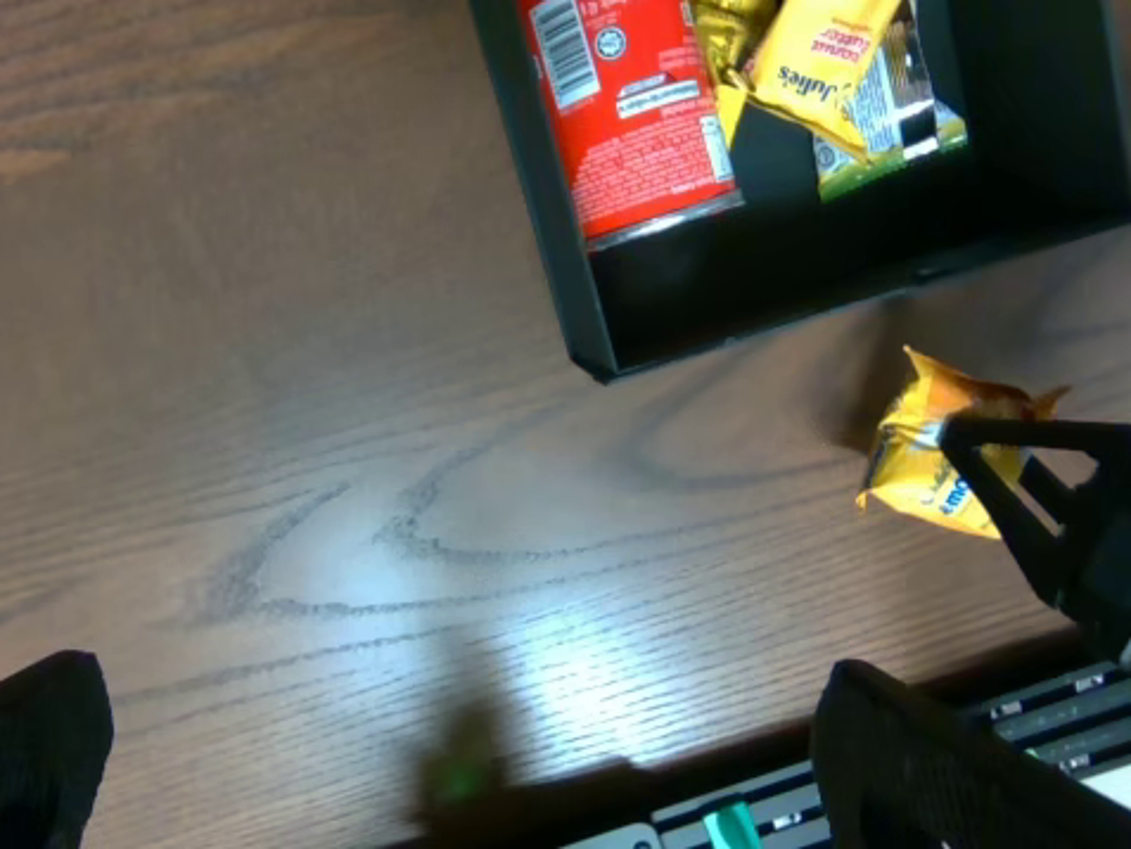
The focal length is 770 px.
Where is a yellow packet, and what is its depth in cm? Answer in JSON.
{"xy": [816, 53], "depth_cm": 28.4}
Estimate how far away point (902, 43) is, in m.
0.298
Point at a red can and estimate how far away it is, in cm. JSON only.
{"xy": [627, 86], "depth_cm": 26.9}
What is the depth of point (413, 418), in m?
0.363
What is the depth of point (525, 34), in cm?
26.4
